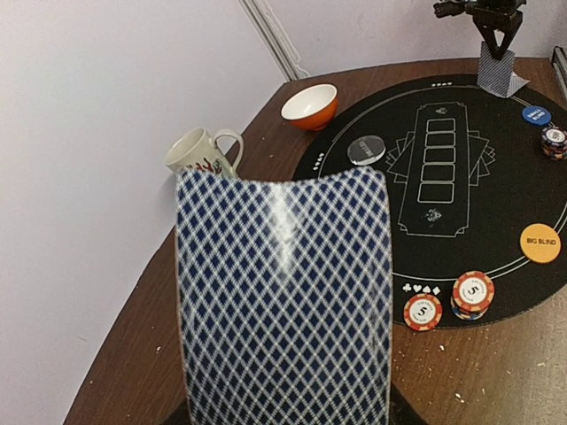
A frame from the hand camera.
point (352, 379) distance from lens - 6.4 cm
point (248, 294) ↔ point (352, 379) distance - 3.2 cm
point-to-point distance point (314, 332)–point (479, 45) - 69.4 cm
point (314, 332) depth from viewpoint - 6.7 cm
